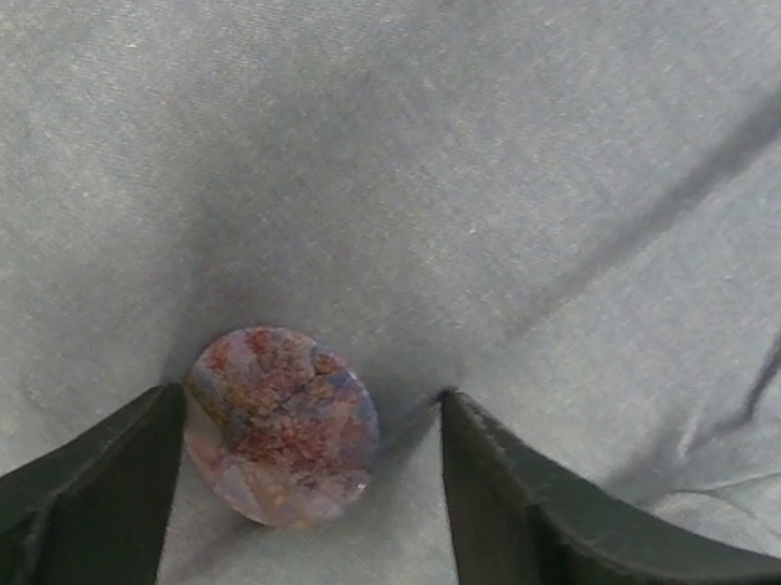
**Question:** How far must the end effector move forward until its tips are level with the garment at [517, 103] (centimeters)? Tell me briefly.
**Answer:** Estimated 4.0 cm.

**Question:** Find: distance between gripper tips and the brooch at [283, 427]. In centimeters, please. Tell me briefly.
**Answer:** Around 0.7 cm, I'd say.

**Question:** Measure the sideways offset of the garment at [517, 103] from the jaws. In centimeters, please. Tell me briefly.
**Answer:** Around 4.2 cm right.

